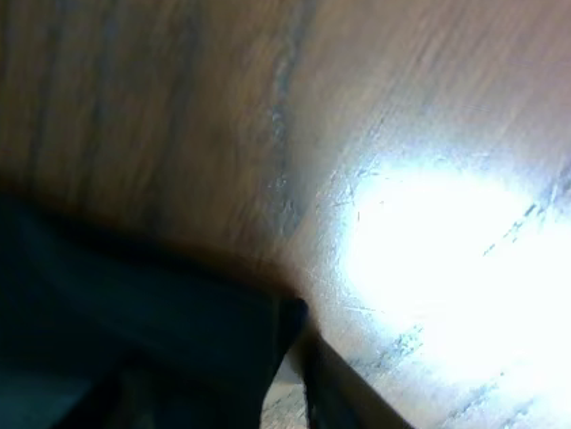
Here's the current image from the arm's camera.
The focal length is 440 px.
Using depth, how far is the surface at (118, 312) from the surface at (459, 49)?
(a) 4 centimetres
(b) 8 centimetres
b
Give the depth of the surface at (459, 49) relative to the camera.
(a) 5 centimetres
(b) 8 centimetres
b
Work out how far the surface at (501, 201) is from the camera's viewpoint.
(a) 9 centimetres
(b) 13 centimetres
a
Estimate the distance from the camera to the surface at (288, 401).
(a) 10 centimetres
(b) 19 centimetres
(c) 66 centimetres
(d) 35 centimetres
a
